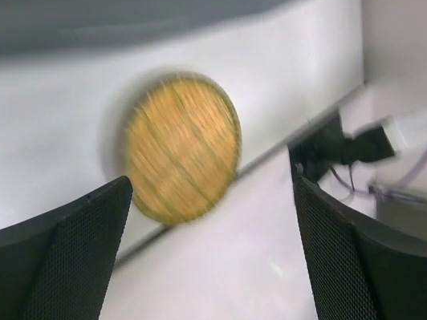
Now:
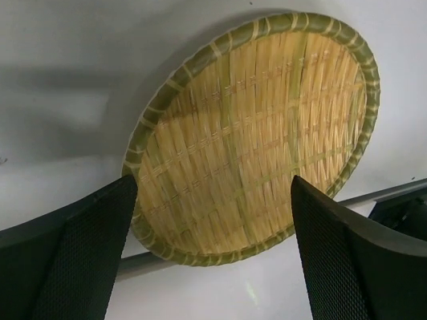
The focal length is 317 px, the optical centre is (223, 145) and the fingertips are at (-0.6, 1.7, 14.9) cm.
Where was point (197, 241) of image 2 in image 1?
[176, 209]
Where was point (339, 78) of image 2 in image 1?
[201, 95]
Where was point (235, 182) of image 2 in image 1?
[181, 170]
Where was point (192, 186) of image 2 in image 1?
[159, 180]
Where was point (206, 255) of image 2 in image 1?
[186, 215]
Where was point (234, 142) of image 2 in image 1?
[169, 149]
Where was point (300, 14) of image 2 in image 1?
[161, 81]
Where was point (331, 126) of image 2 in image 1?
[213, 118]
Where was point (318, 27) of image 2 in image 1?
[174, 80]
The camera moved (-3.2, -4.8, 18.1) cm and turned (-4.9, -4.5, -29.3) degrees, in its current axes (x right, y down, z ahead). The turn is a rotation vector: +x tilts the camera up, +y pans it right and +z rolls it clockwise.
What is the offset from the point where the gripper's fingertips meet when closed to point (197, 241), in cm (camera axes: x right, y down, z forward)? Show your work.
In image 1: (176, 209)
Lens distortion: small
Without the rotation = (176, 209) rotated by (4.9, 4.5, 29.3) degrees = (183, 158)
Disparity in y = 158 − 241 = -83 px
Pixels from centre = 158 − 145 = 13 px
Depth = (focal length × move down − pixels from centre × move ahead) / disparity = (317 × (-4.8) − 13 × 18.1) / (-83) = (-1521.6 − 235.3) / (-83) = -1756.9 / (-83) = 21.2 cm
Right of the camera = (x − centre x) × depth / focal length = (197 − 223) × 21.2 / 317 = -1.7 cm
Down from the camera = (y − centre y) × depth / focal length = (241 − 145) × 21.2 / 317 = 6.4 cm
From the fingertips = (right, down, depth) − fingertips = (-1.7, 6.4, 21.2) − (-0.6, 1.7, 14.9) = (-1.1, 4.7, 6.3) cm
Between the fingers? no
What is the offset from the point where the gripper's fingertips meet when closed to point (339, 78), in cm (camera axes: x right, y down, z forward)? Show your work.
In image 1: (201, 95)
Lens distortion: small
Without the rotation = (201, 95) rotated by (4.9, 4.5, 29.3) degrees = (259, 70)
Disparity in x = 259 − 339 = -80 px
Pixels from centre = 259 − 223 = 36 px
Depth = (focal length × move right − pixels from centre × move ahead) / disparity = (317 × (-3.2) − 36 × 18.1) / (-80) = (-1014.4 − 651.6) / (-80) = -1666 / (-80) = 20.8 cm
Right of the camera = (x − centre x) × depth / focal length = (339 − 223) × 20.8 / 317 = 7.6 cm
Down from the camera = (y − centre y) × depth / focal length = (78 − 145) × 20.8 / 317 = -4.4 cm
From the fingertips = (right, down, depth) − fingertips = (7.6, -4.4, 20.8) − (-0.6, 1.7, 14.9) = (8.2, -6.1, 5.9) cm
Between the fingers? no
